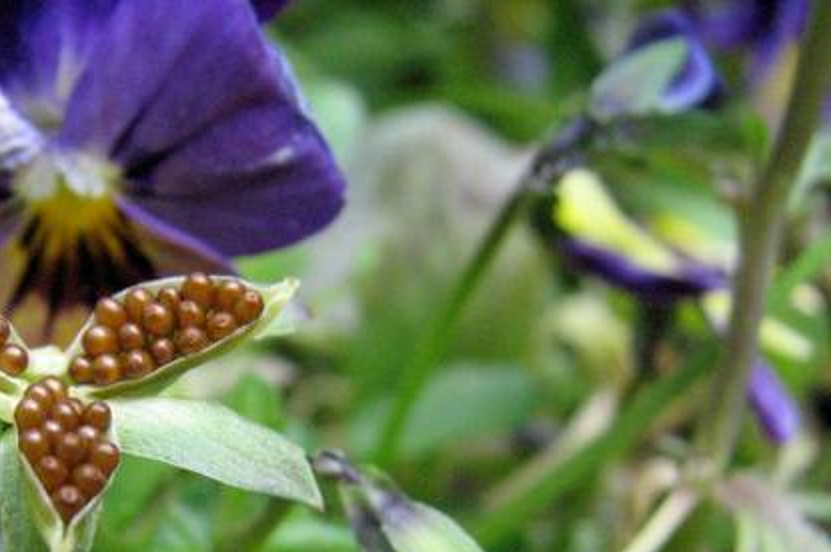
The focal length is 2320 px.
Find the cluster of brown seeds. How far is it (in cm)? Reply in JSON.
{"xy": [161, 327], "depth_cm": 11.5}
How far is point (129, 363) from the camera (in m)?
0.12
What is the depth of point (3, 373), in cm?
11.4
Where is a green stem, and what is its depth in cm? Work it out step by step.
Pixel: (445, 325)
Endpoints: (375, 459), (523, 181)
Size in the image = √((523 − 375)² + (459 − 181)²) = 315 px
True size ≈ 2.1 cm
Depth = focal length × true size / size in the image = 2320 × 2.1 / 315 = 15.5 cm
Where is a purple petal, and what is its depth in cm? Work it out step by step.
Pixel: (639, 275)
Endpoints: (561, 253), (719, 289)
Size in the image = √((719 − 561)² + (289 − 253)²) = 162 px
True size ≈ 1.1 cm
Depth = focal length × true size / size in the image = 2320 × 1.1 / 162 = 15.8 cm
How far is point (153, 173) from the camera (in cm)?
13.7
